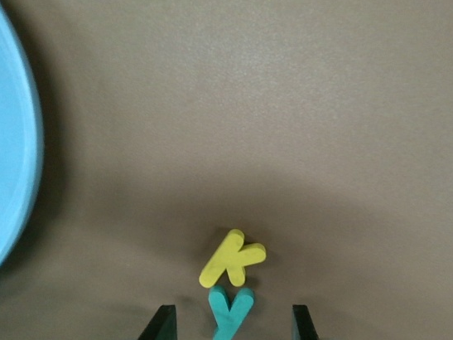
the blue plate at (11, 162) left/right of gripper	left
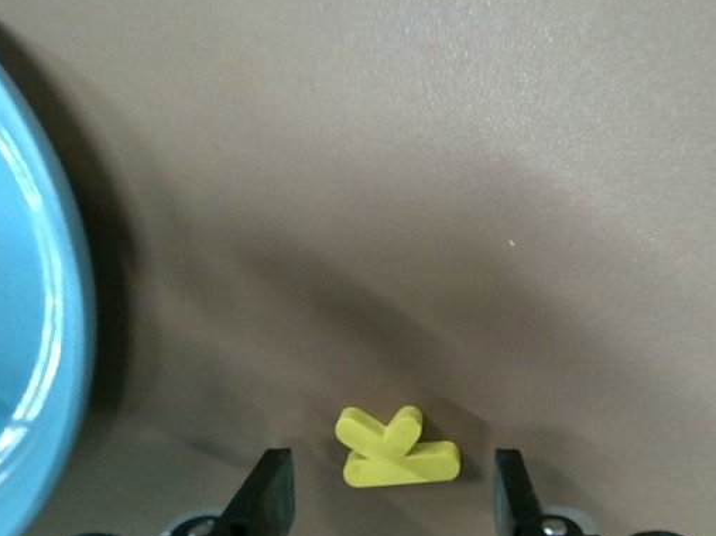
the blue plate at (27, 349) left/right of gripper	left
